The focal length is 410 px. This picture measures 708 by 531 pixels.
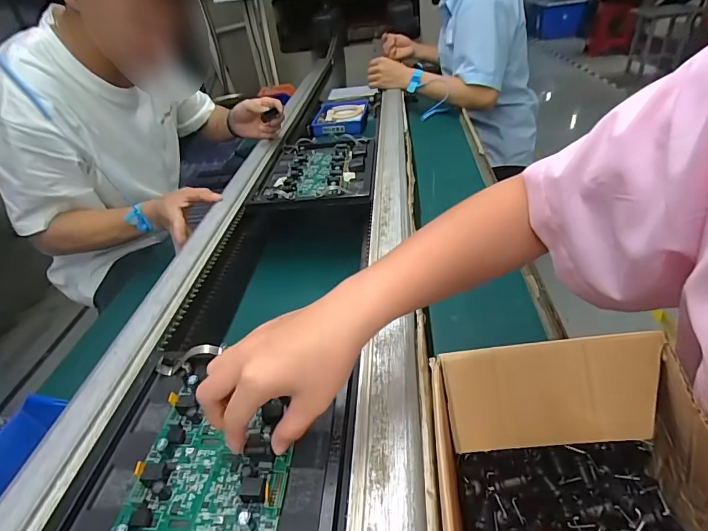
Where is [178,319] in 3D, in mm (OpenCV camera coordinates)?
(-198, 61, 468)

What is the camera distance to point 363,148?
2.509 feet

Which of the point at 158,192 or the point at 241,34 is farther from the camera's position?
the point at 241,34

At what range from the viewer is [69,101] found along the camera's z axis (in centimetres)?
65.4

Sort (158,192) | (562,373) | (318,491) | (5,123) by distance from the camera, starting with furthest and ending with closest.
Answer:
(158,192) > (5,123) > (318,491) > (562,373)

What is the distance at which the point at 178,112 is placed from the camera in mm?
914

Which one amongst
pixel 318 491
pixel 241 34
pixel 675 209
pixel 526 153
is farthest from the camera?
pixel 241 34

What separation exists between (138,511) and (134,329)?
196 millimetres

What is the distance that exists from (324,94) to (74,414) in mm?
1242

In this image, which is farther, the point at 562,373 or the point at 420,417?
the point at 420,417

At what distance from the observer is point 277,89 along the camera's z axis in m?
1.39

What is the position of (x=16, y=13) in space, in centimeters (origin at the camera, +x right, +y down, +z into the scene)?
(-165.1, -123.3, 202.8)

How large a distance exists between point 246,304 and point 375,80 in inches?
26.52

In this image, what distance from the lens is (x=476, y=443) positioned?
271 mm

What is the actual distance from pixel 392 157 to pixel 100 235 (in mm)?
507

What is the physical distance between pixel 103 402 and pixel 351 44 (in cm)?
182.0

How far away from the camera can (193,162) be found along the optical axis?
1394mm

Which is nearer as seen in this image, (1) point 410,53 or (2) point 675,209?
(2) point 675,209

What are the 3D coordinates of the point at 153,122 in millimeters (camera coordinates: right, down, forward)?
(-395, -282, 816)

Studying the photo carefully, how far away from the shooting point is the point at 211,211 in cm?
63.9

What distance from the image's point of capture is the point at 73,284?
0.84 metres

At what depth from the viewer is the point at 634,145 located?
0.788ft

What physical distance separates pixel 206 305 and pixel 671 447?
0.47 m
